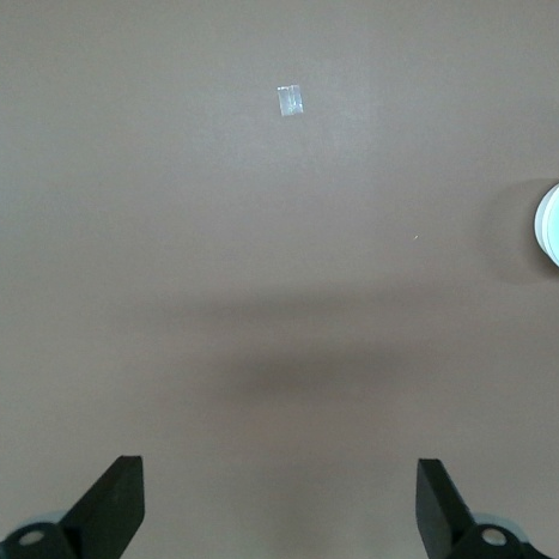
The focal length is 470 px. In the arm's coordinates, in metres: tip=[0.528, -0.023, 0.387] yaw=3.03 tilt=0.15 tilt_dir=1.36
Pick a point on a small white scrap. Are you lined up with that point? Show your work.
Small white scrap: pixel (290, 98)
Where the gripper would land: (307, 266)
Gap right in the picture ≈ -0.014 m
Gap up in the picture ≈ 0.188 m
Picture right, in the arm's axes = (cos(yaw), sin(yaw)) = (cos(3.03), sin(3.03)) = (-0.994, 0.111)
Picture up, in the arm's axes = (-sin(yaw), cos(yaw)) = (-0.111, -0.994)
Move = gap right × picture right + gap up × picture up = -0.014 × (-0.994, 0.111) + 0.188 × (-0.111, -0.994) = (-0.007, -0.188) m
Target = tip + move = (0.528, -0.023) + (-0.007, -0.188) = (0.521, -0.211) m
Length of the move = √((-0.007)² + (-0.188)²) = 0.188 m
Lined up (within 0.02 m)? 0.188 ≥ 0.02, so no
